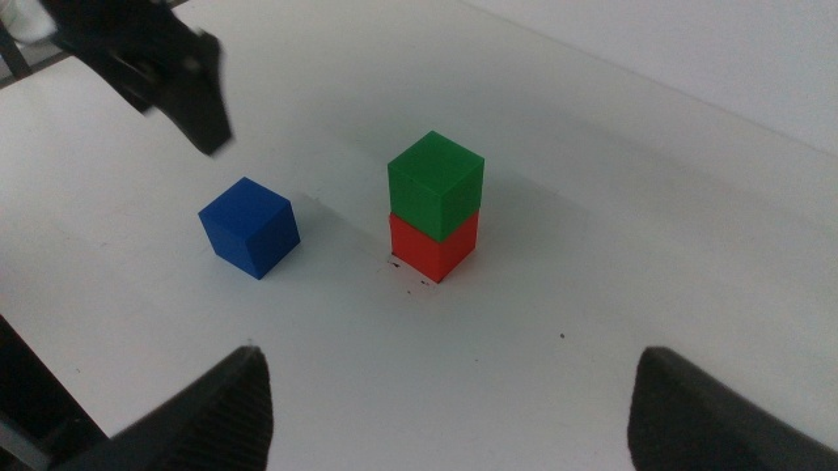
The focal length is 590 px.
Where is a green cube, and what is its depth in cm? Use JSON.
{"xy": [435, 174], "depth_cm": 40.7}
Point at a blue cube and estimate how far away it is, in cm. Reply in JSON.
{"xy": [249, 221], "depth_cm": 44.8}
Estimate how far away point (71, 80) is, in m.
0.641
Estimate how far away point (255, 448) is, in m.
0.111
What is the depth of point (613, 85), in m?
0.656
